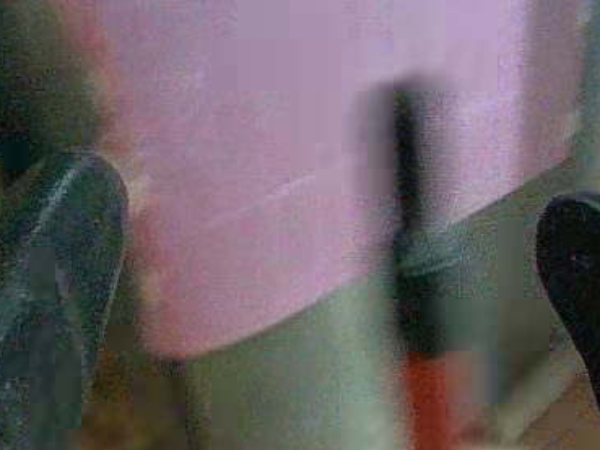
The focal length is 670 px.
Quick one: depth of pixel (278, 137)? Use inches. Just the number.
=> 21.7
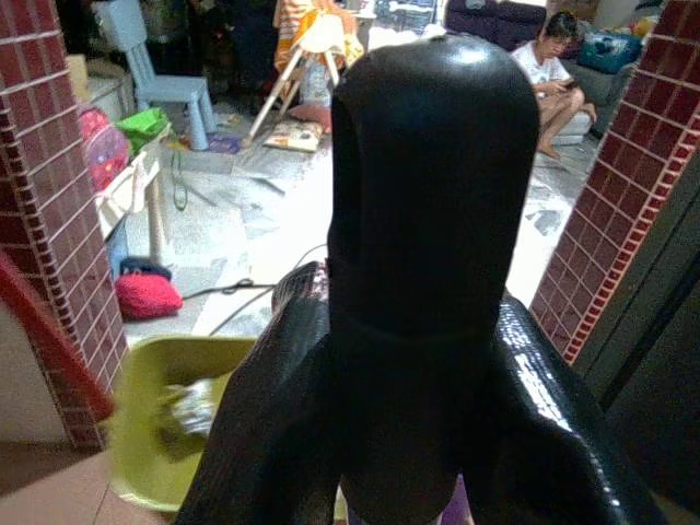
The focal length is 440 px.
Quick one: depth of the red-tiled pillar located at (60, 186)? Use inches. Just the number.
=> 25.2
